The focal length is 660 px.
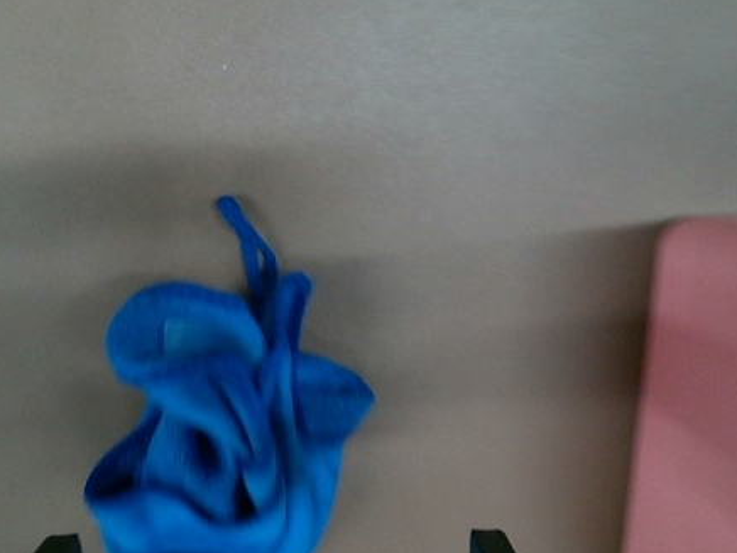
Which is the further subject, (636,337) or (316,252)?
(636,337)

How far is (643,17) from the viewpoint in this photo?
0.805 ft

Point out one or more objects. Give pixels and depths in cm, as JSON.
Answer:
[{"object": "trash", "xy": [225, 464], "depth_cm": 21.6}]

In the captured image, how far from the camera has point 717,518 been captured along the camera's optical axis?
224 mm

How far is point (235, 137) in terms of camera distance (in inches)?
9.34

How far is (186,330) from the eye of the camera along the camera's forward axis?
8.09 inches

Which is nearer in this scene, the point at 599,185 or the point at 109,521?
the point at 109,521

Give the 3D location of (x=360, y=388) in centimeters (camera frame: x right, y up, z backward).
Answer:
(-0.3, -4.4, -25.9)

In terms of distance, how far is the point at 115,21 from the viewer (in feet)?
0.733

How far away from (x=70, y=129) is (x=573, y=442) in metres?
0.235

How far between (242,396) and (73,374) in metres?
0.086

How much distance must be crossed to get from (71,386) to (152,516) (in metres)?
0.061

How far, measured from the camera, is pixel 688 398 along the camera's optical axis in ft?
0.786

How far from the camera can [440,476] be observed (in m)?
0.278

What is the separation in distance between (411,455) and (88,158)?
174 millimetres

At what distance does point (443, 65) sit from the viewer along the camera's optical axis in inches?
9.48

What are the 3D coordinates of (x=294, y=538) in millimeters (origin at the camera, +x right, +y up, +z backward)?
(-27, -97, -237)
